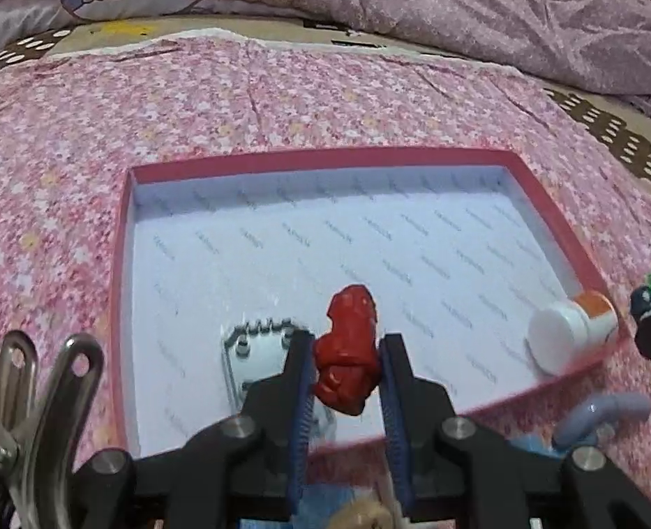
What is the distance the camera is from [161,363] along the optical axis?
0.200m

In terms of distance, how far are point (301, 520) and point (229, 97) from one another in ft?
1.131

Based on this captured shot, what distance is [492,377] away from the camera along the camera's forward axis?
22.9cm

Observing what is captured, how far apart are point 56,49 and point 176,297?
1.716ft

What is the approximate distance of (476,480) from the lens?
0.207ft

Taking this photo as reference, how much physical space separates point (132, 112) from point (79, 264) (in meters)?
0.187

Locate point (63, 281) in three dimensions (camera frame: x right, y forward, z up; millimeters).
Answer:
(-146, 208, -12)

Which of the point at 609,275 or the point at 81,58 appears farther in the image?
the point at 81,58

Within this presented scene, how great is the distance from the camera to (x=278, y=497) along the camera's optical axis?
0.220 feet

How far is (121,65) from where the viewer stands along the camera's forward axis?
1.318ft

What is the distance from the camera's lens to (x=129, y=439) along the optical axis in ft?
0.517

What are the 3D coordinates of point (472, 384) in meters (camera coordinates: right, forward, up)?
(0.082, 0.225, -0.068)

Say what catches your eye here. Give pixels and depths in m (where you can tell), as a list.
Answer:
- orange band (596, 306)
- red tray (124, 317): 0.192 m

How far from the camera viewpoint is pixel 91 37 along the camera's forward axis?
515mm

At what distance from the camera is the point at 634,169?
1.528 ft

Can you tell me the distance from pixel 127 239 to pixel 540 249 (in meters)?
0.280

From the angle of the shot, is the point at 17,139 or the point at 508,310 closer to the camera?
the point at 508,310

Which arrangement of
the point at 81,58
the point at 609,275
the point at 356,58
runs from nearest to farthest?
the point at 609,275 < the point at 81,58 < the point at 356,58
